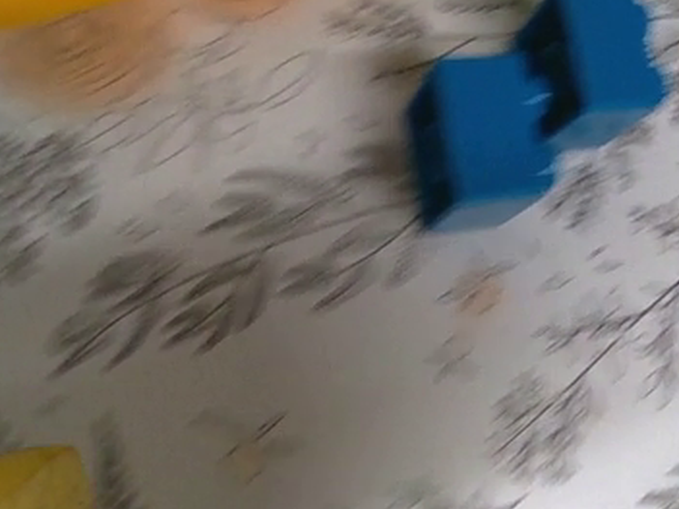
From the camera's view, is my hand to the right of the blue brick at <482, 161>?
[a] Yes
[b] No
b

i'm wondering: would 9.8 cm forward take the fingertips past the blue brick at <482, 161>?
[a] No
[b] Yes
b

